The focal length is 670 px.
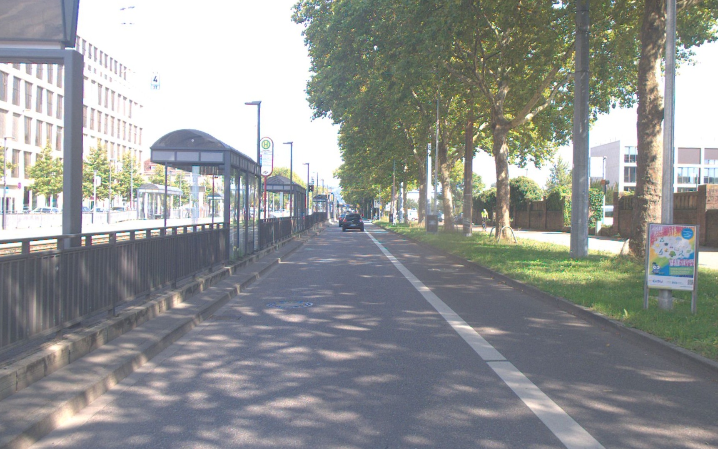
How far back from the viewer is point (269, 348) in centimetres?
774

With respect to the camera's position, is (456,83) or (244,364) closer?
(244,364)

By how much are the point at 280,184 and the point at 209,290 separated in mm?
24185

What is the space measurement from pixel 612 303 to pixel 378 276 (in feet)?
23.0

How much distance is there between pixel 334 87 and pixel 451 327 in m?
19.5

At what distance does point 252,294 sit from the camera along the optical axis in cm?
1292

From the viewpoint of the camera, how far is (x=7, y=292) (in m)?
5.40

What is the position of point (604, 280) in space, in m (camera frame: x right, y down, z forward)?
(4.97, 1.07, 13.52)

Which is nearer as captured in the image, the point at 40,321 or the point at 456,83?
the point at 40,321

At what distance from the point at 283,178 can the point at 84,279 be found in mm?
32223

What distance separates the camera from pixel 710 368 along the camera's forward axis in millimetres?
6402

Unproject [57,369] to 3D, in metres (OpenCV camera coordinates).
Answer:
(-2.64, 1.21, 5.96)

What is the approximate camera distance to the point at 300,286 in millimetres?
14065

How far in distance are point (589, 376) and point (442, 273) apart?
33.9ft

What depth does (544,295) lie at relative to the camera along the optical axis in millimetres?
11817

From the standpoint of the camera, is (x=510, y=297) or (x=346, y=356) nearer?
(x=346, y=356)

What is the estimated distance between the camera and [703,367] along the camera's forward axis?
6529 mm

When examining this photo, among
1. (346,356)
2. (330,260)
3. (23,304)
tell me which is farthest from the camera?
(330,260)

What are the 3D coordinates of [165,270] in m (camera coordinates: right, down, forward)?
(-2.86, 0.65, 10.03)

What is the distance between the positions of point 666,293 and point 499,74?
2250cm

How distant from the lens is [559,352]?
7325mm

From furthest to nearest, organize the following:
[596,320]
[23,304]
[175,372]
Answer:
1. [596,320]
2. [175,372]
3. [23,304]

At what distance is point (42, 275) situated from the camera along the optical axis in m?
6.03
